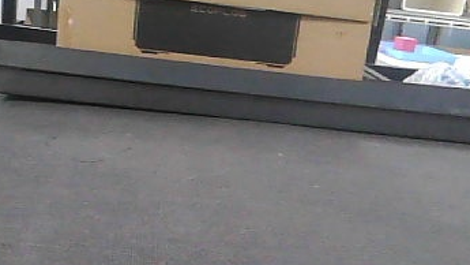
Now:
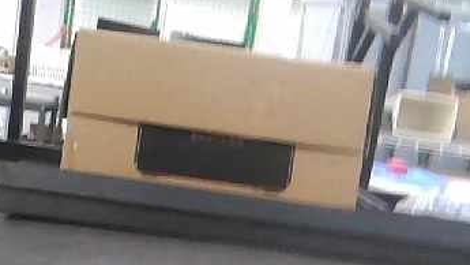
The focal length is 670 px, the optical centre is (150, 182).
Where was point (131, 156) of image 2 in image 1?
[129, 32]
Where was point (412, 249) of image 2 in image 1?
[418, 119]
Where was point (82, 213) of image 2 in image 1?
[81, 93]
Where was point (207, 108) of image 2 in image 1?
out of view
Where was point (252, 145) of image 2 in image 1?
[256, 15]
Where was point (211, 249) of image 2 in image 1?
[214, 125]
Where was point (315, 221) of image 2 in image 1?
[320, 94]
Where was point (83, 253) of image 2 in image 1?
[84, 131]
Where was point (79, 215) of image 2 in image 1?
[78, 94]
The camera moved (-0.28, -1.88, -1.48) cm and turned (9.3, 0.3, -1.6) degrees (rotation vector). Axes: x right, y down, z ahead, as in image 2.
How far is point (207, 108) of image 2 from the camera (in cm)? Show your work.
Same point in image 1: out of view, so can't triangulate
Depth by eye ≈ 98.4 cm
